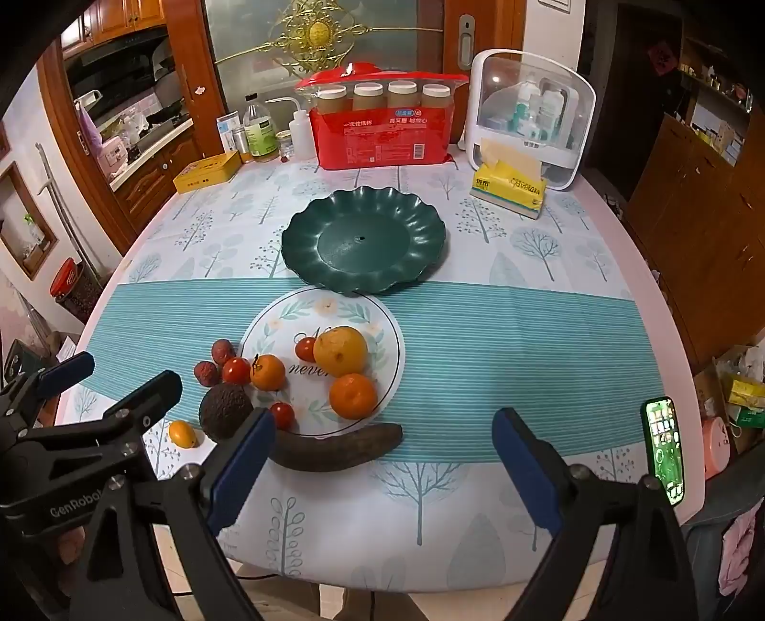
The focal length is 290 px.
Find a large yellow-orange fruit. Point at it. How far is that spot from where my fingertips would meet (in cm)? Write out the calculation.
Where the fingertips would meet: at (386, 409), depth ≈ 12.9 cm
Large yellow-orange fruit: at (340, 351), depth ≈ 27.5 cm
Ahead = object depth − fingertip depth = 27.5 − 12.9 = 14.6 cm
Right of the fingertips ≈ -4.2 cm
Down from the fingertips ≈ -1.5 cm
Straight-line distance = √(ahead² + right² + down²) = √(14.6² + (-4.2)² + (-1.5)²) = 15.3 cm
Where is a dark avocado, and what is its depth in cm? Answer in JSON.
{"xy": [224, 417], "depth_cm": 23.4}
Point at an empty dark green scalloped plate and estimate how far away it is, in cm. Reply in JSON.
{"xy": [363, 239], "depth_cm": 41.7}
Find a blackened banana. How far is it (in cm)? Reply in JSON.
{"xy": [339, 446], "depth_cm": 24.1}
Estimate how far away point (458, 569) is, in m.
0.198
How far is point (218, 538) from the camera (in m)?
0.209
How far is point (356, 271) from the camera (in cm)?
38.4
